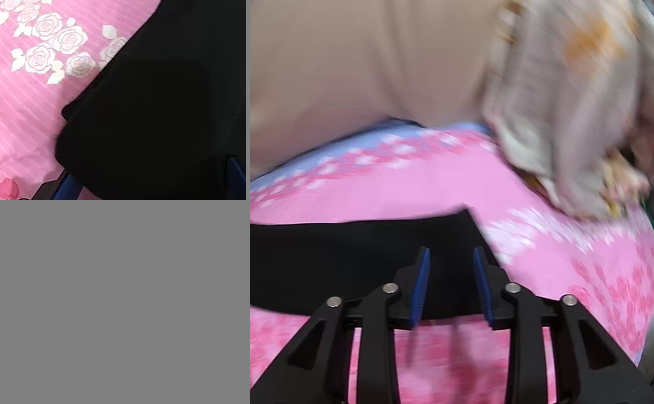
From this vantage point, how far off is the spot at (x=0, y=89) (millimetres)? No need to be exact.
About 139 millimeters.
Guess how far the spot at (x=219, y=96) is from the lens. (in millimetres) No need to be exact.
About 113 millimeters.
Is the black pants at (x=226, y=106) less than 300 millimeters from the camera? Yes or no?
Yes.
I need the actual distance from the black pants at (x=226, y=106) to the spot at (x=219, y=96), not the on-screen one. (in millimetres) No need to be exact.
About 6 millimeters.
Compute the depth of the spot at (x=115, y=69) in camera coordinates. (in millimetres) No need to be exact.
About 123 millimeters.
Checking: how far is the spot at (x=86, y=140) from the spot at (x=115, y=69) (millimetres)? No need to be exact.
About 42 millimeters.
